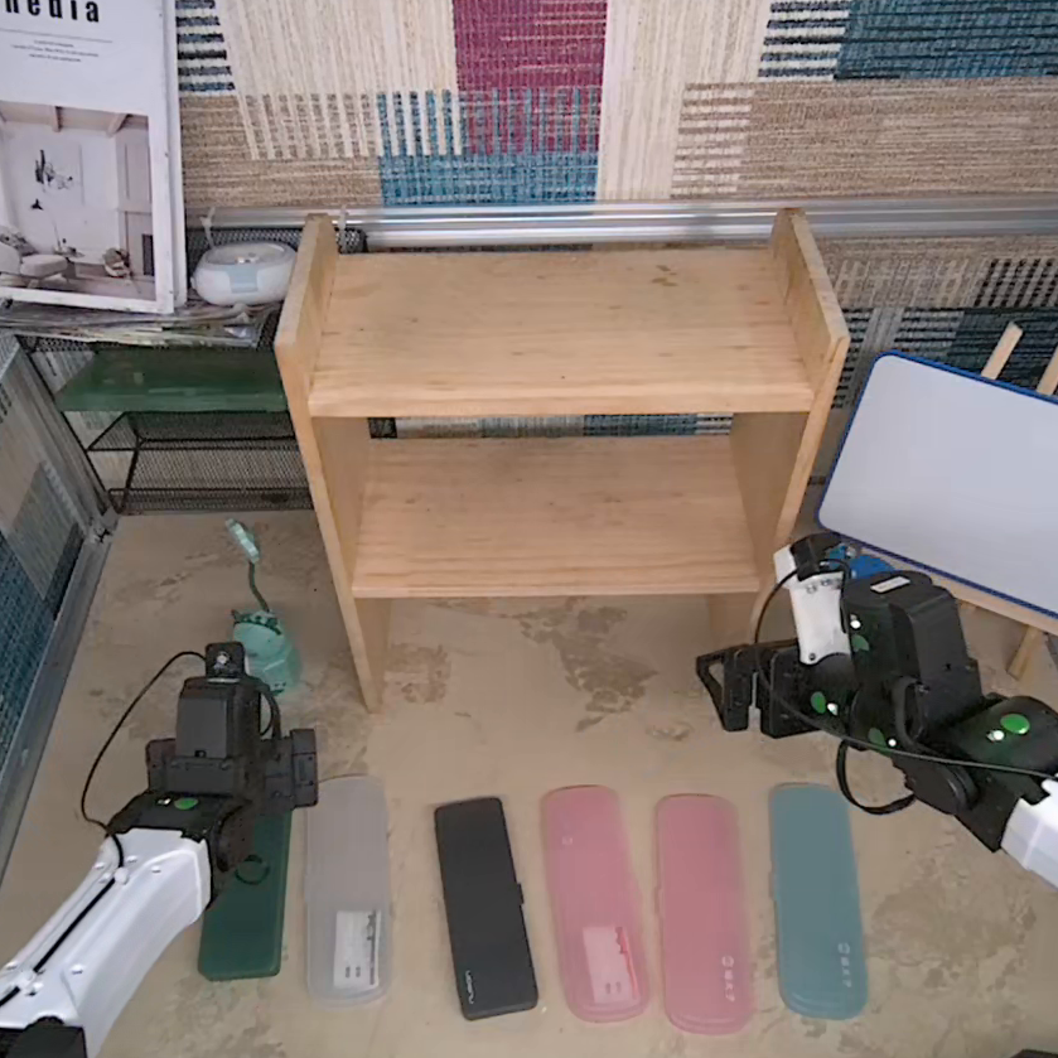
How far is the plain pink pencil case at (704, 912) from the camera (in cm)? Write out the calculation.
Real size ≈ 23.0 cm
Edges: (697, 789), (712, 1036)
Apparent size = √((712 - 697)² + (1036 - 789)²) = 247 px
Focal length ≈ 960 px
Depth = focal length · real size / apparent size = 960 · 23.0 / 247 = 89.4 cm
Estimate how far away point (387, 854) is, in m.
0.94
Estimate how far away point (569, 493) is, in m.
0.95
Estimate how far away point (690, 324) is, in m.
0.76
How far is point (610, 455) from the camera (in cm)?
97.2
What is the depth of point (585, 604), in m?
1.13
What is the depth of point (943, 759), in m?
0.56
